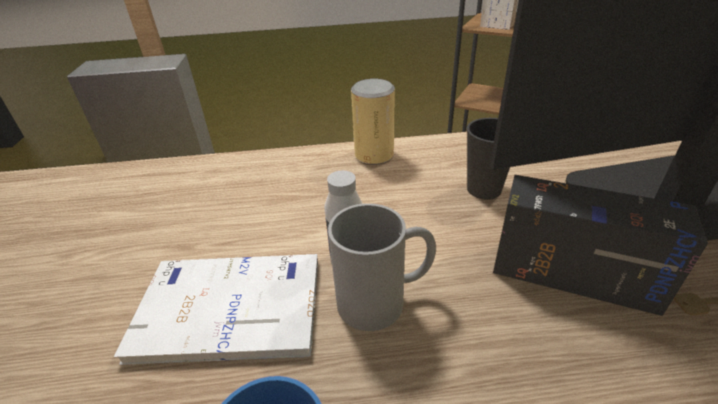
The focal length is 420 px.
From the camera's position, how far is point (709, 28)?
1.408 ft

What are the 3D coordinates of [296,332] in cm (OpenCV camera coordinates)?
(-6.2, 13.0, 41.7)

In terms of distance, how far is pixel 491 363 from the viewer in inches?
15.61

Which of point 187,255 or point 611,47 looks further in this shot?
point 187,255

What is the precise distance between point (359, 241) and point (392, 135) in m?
0.27

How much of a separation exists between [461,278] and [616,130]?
248mm

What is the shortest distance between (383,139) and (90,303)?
442mm

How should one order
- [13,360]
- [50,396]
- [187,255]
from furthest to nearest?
[187,255] → [13,360] → [50,396]

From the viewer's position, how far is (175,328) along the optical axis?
0.43m

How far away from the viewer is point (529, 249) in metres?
0.45

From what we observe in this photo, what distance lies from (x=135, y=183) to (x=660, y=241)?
0.70 m

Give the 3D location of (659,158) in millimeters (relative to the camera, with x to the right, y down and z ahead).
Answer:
(464, -67, 646)

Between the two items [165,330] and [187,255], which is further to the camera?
[187,255]

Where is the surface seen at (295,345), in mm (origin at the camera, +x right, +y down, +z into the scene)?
(-62, 139, 404)

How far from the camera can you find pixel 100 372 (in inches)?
16.00

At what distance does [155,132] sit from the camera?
1960 mm

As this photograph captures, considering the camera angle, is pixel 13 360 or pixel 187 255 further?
pixel 187 255

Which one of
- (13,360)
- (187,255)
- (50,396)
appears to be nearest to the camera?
(50,396)

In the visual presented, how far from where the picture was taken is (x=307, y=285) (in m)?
0.47

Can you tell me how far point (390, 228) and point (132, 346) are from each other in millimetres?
280

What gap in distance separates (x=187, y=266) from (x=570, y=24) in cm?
48.1

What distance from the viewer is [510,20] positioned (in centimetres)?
134.1

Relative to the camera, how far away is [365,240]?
449 millimetres
